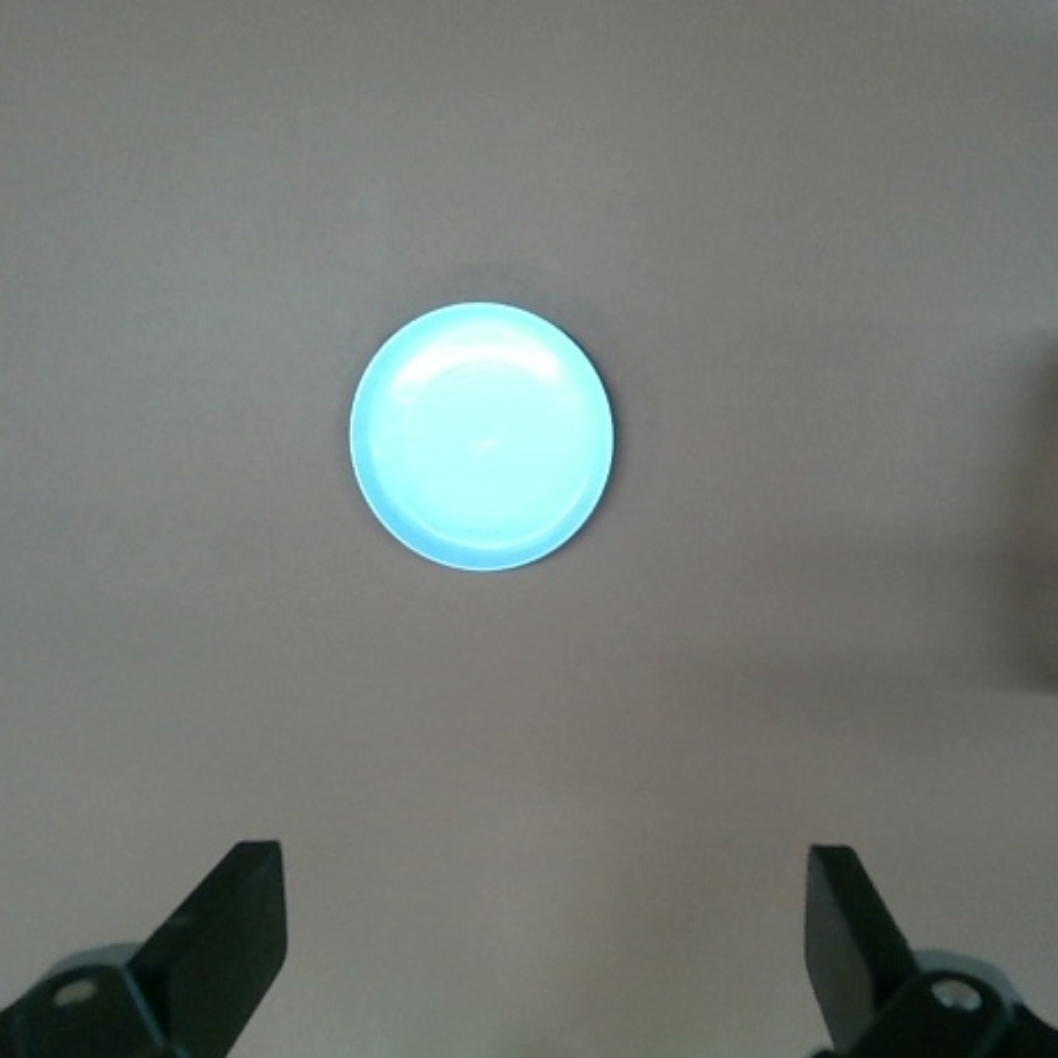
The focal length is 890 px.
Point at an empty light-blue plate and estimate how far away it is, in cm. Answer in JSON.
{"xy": [484, 438], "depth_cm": 62.7}
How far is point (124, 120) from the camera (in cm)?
61.4
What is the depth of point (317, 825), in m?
0.69
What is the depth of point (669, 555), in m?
0.64
